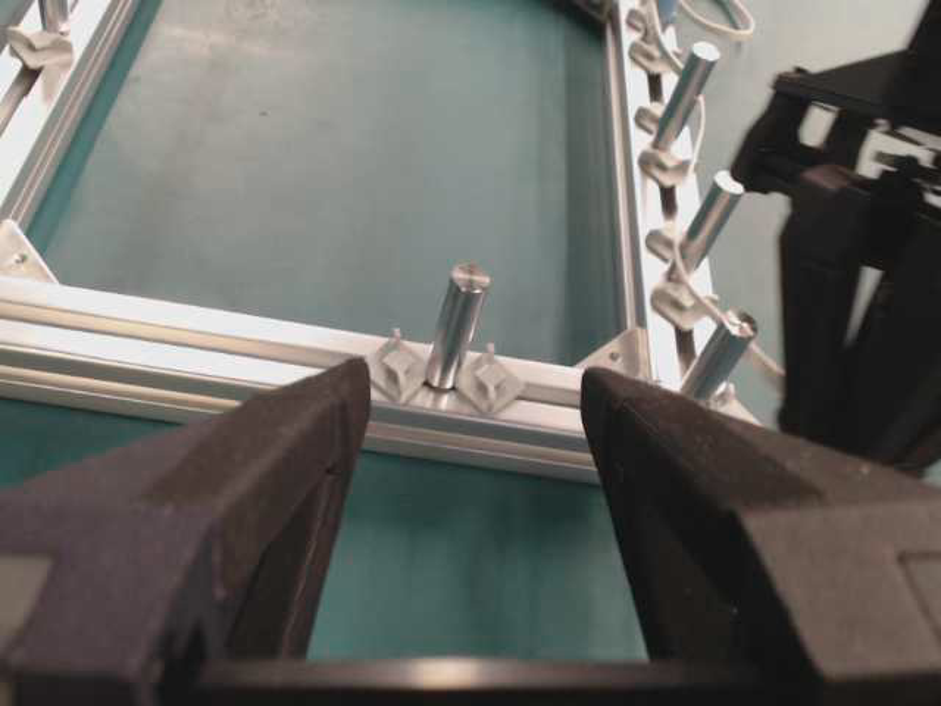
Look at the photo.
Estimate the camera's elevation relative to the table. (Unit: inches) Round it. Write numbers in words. Eleven inches
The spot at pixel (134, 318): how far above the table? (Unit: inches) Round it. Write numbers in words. One inch
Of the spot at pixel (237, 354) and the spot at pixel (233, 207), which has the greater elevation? The spot at pixel (237, 354)
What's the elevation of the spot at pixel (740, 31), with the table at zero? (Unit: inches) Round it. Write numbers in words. Zero inches
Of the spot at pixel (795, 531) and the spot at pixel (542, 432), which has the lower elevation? The spot at pixel (542, 432)
